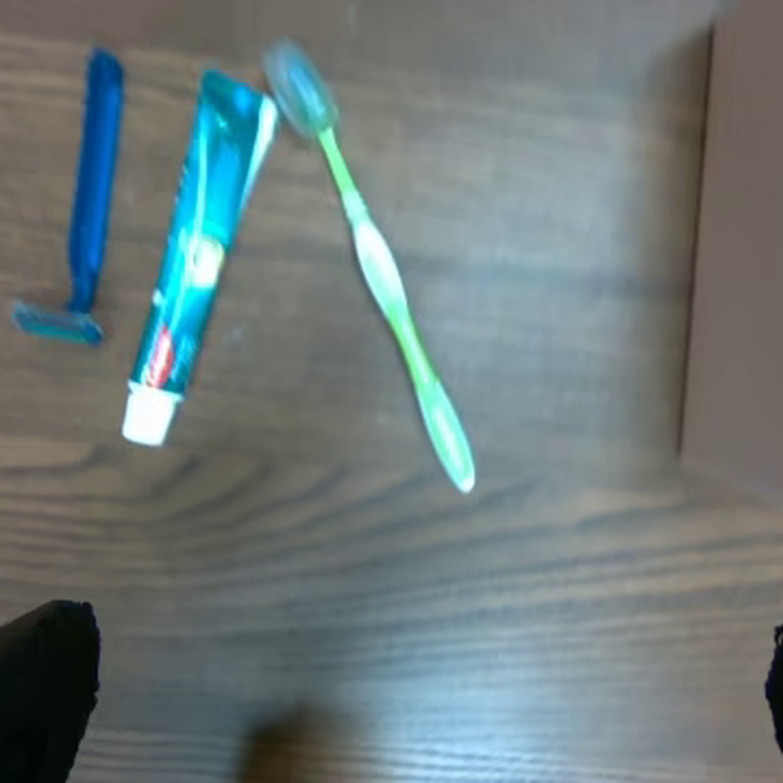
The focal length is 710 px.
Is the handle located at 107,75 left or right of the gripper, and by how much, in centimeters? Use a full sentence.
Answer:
The lateral shift required before the jaws line up with the handle located at 107,75 is 12.5cm to the left.
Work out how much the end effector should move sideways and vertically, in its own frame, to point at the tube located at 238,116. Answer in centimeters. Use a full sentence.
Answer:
The alignment correction needed for the tube located at 238,116 in gripper coordinates is 7.4cm to the left and 4.9cm up.
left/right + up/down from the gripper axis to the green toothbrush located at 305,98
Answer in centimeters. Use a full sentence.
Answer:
In the gripper frame, pointing the fingers straight at the green toothbrush located at 305,98 calls for a shift of 4.8cm to the left and 5.5cm up.
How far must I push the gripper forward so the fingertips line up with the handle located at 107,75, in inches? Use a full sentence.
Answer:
The approach-axis offset between the TCP and the handle located at 107,75 is 9.0in.
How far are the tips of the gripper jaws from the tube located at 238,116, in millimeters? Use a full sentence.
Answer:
The tube located at 238,116 lies roughly 237mm from the fingertips.
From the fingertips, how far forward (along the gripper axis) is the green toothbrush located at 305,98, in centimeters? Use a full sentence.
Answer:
The axial distance from the jaws to the green toothbrush located at 305,98 is 22.1cm.
